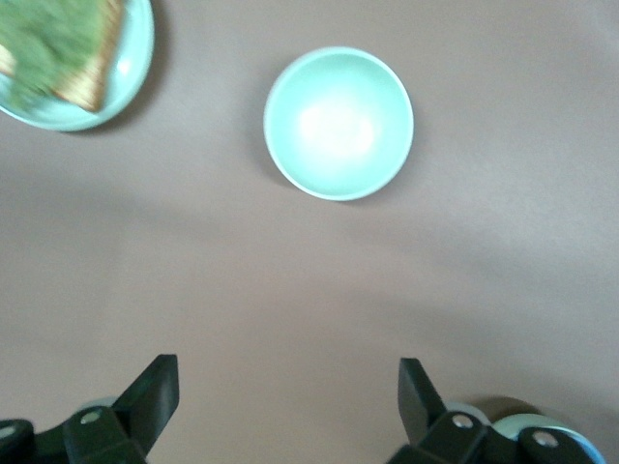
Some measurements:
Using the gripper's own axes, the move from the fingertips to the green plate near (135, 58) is 6.6 inches to the left, 8.8 inches up and 9.1 inches forward.
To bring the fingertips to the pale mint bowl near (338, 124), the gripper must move 1.4 inches to the right, 6.2 inches up and 9.2 inches forward.
